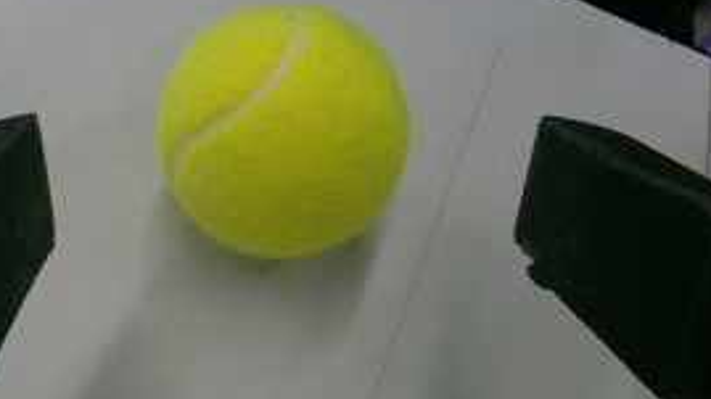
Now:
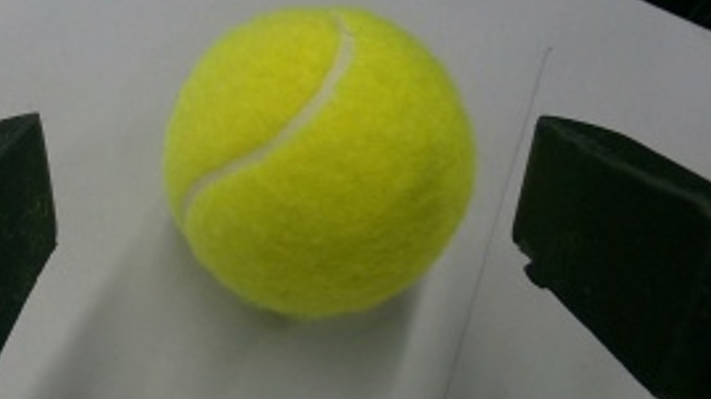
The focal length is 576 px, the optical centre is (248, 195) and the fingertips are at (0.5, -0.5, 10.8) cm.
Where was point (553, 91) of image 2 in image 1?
[504, 82]
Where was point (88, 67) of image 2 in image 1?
[93, 62]
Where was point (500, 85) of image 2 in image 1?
[456, 77]
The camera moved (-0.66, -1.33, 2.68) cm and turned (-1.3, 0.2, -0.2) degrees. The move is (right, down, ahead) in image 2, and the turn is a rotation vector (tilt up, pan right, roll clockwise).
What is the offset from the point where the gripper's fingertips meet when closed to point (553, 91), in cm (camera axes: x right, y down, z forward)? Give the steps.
Match in image 1: (504, 82)
Lens distortion: small
Without the rotation = (504, 82) rotated by (1.3, -0.2, 0.2) degrees = (503, 69)
Shift in x = 503 - 553 = -50 px
Pixels from centre = 503 - 248 = 255 px
Depth = (focal length × move right - pixels from centre × move ahead) / shift = (576 × (-0.66) - 255 × 2.68) / (-50) = (-380.16 - 683.4) / (-50) = -1063.56 / (-50) = 21.3 cm
Right of the camera ≈ 11.5 cm
Down from the camera ≈ -3.9 cm
From the fingertips = (right, down, depth) - fingertips = (11.5, -3.9, 21.3) - (0.5, -0.5, 10.8) = (11.0, -3.4, 10.5) cm
Between the fingers? no
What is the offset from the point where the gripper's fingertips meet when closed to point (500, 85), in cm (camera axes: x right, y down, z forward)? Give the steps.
Match in image 1: (456, 77)
Lens distortion: small
Without the rotation = (456, 77) rotated by (1.3, -0.2, 0.2) degrees = (455, 64)
Shift in x = 455 - 500 = -45 px
Pixels from centre = 455 - 248 = 207 px
Depth = (focal length × move right - pixels from centre × move ahead) / shift = (576 × (-0.66) - 207 × 2.68) / (-45) = (-380.16 - 554.76) / (-45) = -934.92 / (-45) = 20.8 cm
Right of the camera = (x - centre x) × depth / focal length = (500 - 248) × 20.8 / 576 = 9.1 cm
Down from the camera = (y - centre y) × depth / focal length = (85 - 195) × 20.8 / 576 = -4.0 cm
From the fingertips = (right, down, depth) - fingertips = (9.1, -4.0, 20.8) - (0.5, -0.5, 10.8) = (8.6, -3.5, 10.0) cm
Between the fingers? no
